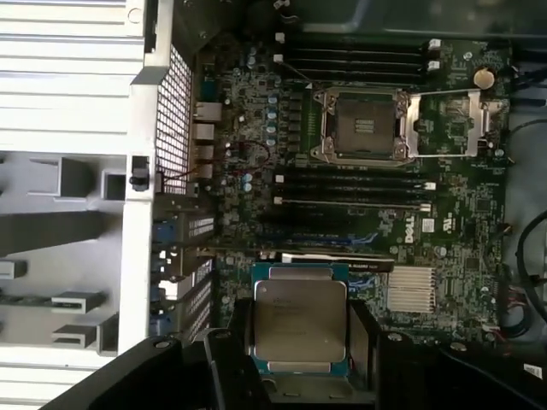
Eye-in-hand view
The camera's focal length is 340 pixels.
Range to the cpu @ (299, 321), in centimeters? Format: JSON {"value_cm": 15.8}
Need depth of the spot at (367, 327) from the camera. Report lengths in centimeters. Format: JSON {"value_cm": 12.8}
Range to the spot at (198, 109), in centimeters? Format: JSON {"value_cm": 30.6}
